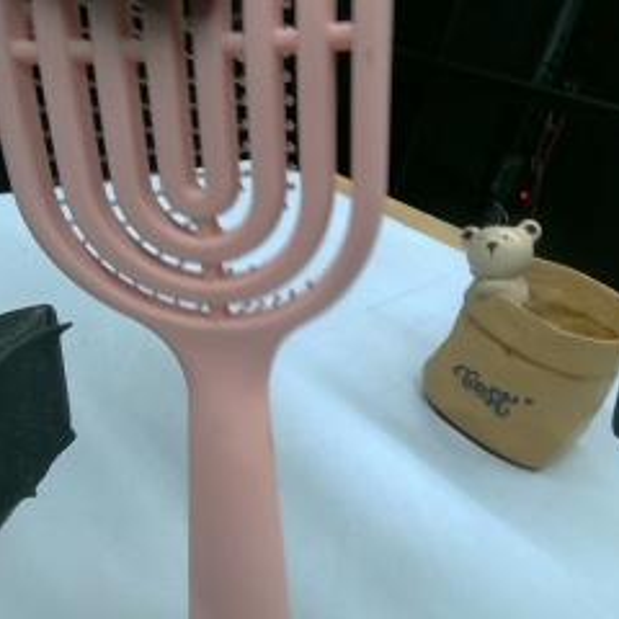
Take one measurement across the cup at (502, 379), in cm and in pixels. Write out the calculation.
Physical span ≈ 9.8 cm
Edge pixels: (472, 440), (558, 267)
Span in pixels = √((558 - 472)² + (440 - 267)²) = 193 px
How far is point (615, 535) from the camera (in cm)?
23.9
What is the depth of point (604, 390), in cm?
24.5
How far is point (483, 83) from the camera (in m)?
1.18
